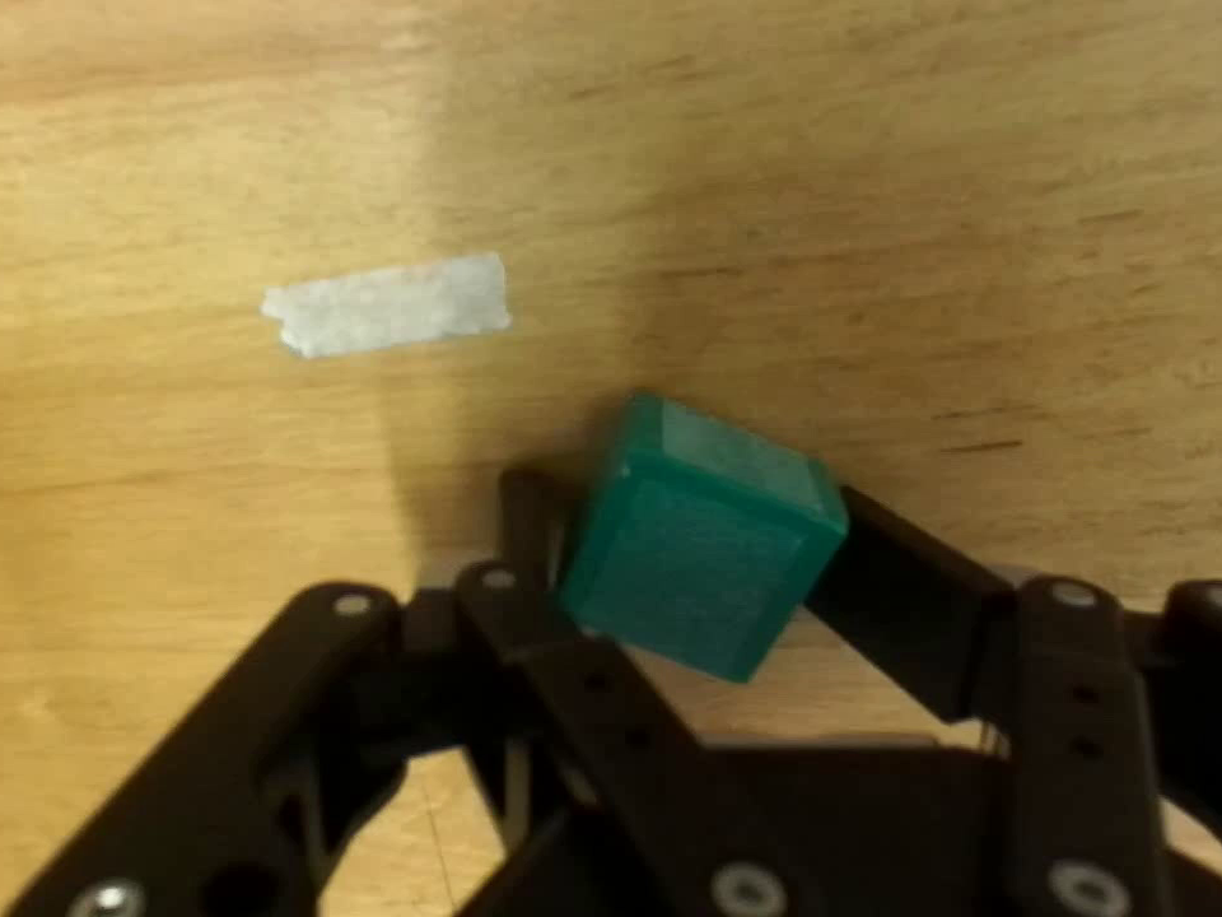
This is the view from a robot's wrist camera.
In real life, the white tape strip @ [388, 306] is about 4.0 centimetres long.
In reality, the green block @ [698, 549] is 3.4 centimetres wide.
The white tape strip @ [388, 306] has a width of 1.3 centimetres.
